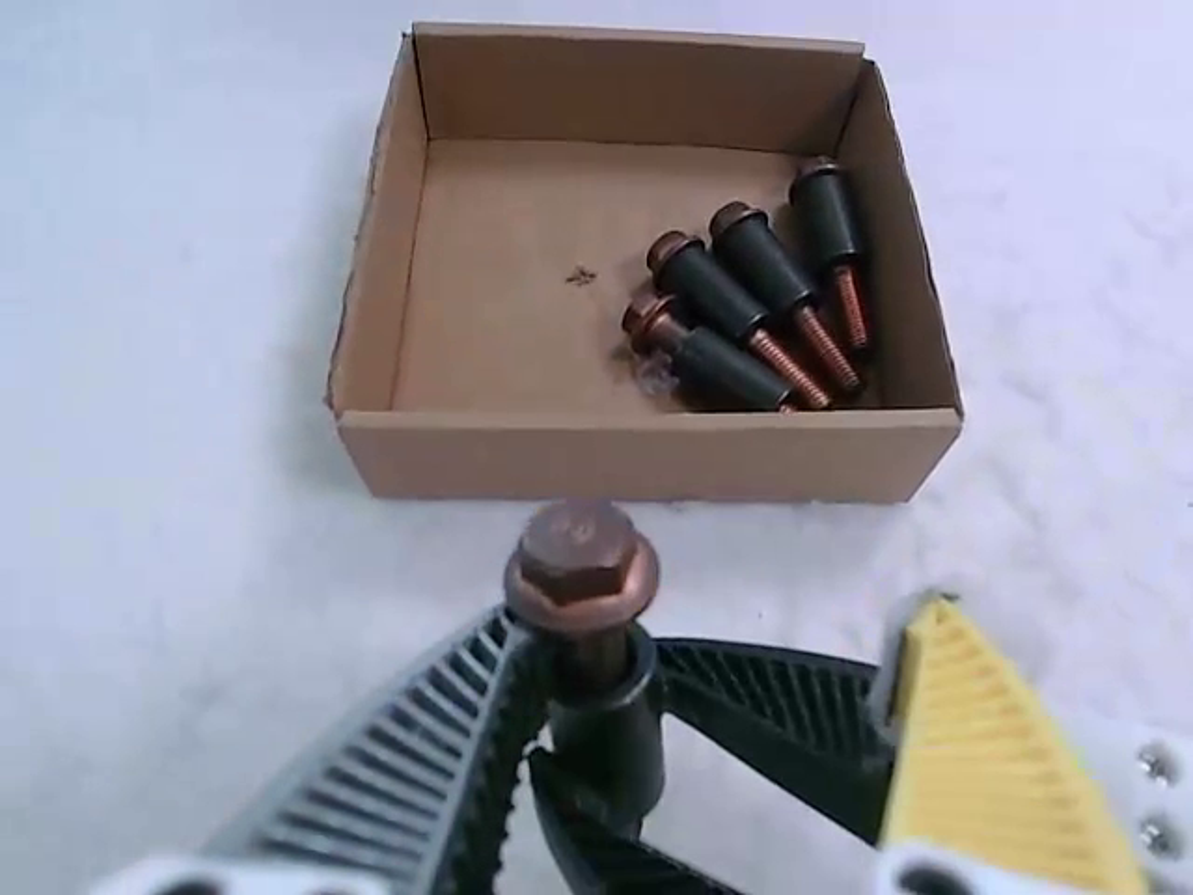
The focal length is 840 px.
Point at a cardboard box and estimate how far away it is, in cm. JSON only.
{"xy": [644, 455], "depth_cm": 22.1}
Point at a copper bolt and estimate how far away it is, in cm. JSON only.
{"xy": [580, 564], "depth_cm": 11.3}
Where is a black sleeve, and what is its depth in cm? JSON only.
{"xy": [616, 737], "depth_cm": 12.6}
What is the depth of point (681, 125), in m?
0.299
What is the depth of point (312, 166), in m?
0.286
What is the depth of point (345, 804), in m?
0.087
